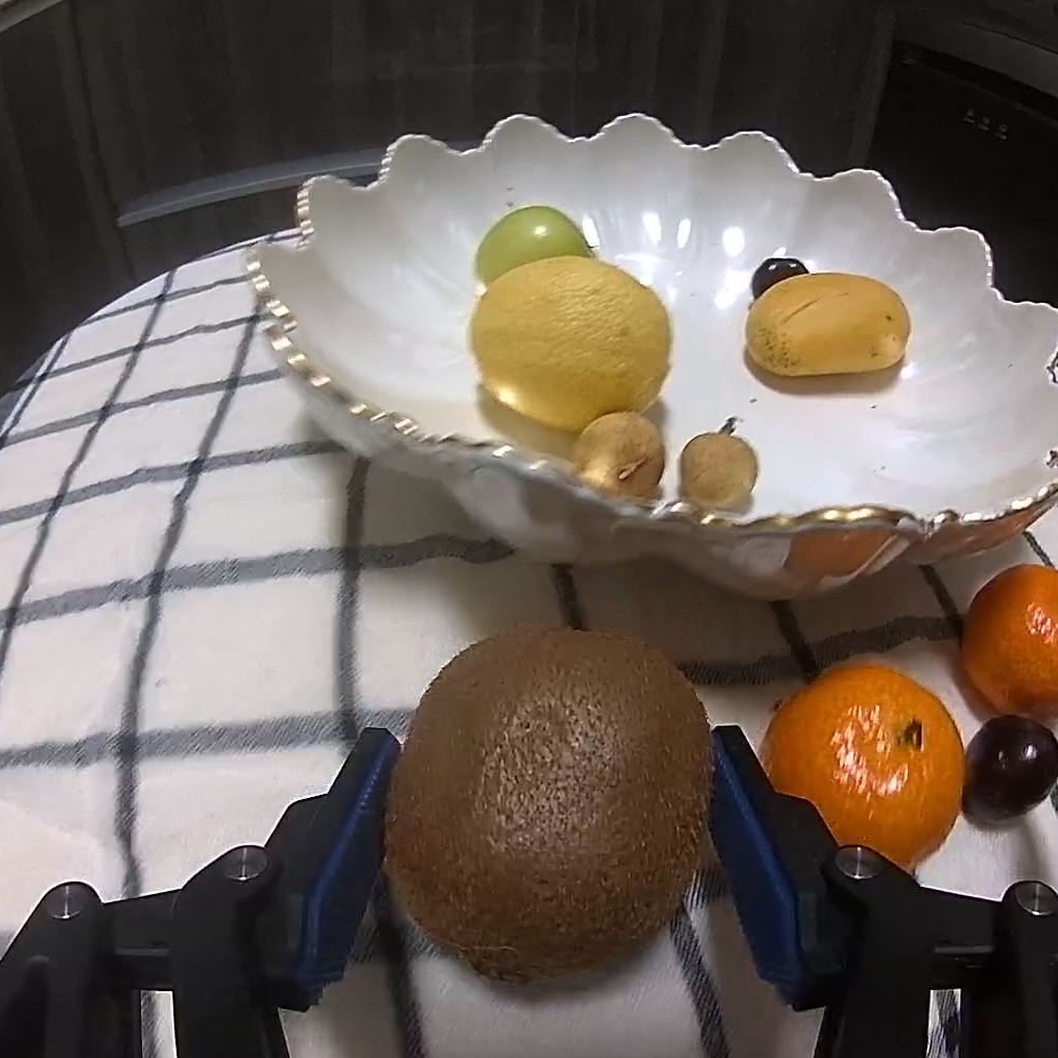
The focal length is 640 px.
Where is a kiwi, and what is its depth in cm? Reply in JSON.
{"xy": [554, 773], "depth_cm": 8.9}
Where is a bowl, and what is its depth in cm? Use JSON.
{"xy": [931, 457], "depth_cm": 19.6}
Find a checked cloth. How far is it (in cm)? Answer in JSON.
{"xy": [170, 598], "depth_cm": 16.3}
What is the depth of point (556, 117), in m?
0.626
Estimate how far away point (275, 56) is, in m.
0.497
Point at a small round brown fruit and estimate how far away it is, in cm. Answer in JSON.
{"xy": [617, 452], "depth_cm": 16.6}
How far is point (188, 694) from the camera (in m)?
0.146
